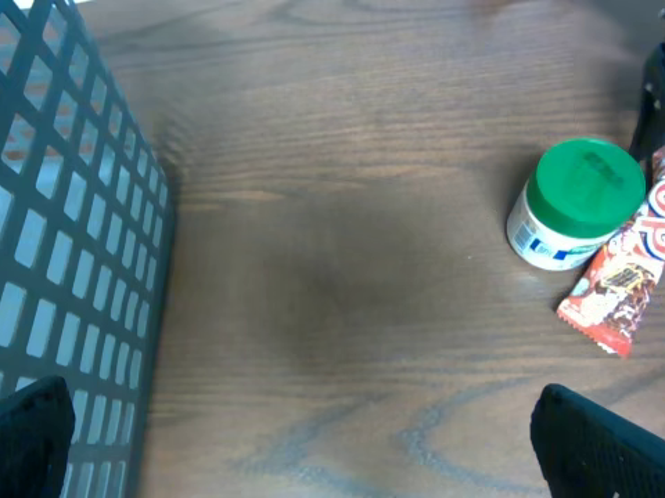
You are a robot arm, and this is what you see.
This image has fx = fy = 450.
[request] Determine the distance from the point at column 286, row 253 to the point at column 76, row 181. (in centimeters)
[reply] 18.5cm
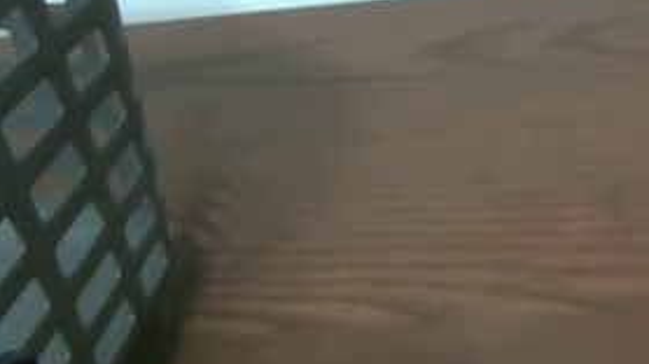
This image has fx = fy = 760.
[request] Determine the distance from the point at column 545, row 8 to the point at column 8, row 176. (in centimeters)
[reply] 42.4cm
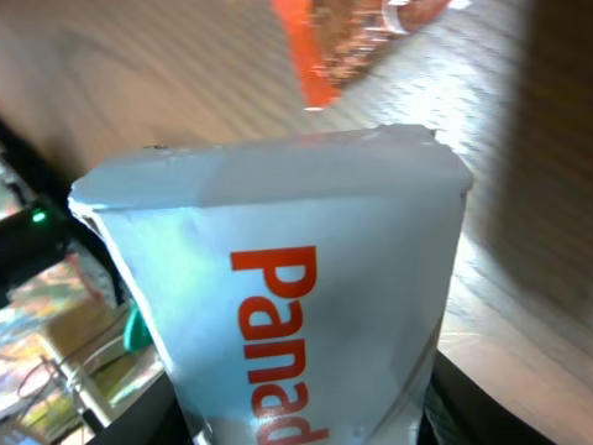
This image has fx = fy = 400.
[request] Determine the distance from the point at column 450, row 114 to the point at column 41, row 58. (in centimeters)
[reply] 30.7cm
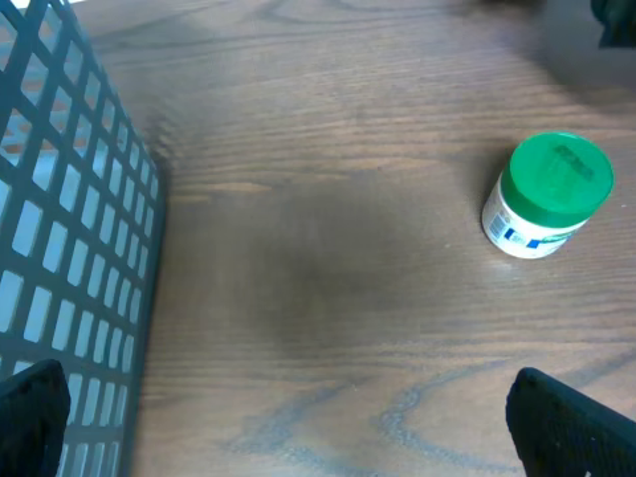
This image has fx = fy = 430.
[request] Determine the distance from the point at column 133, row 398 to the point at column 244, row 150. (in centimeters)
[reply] 24.9cm
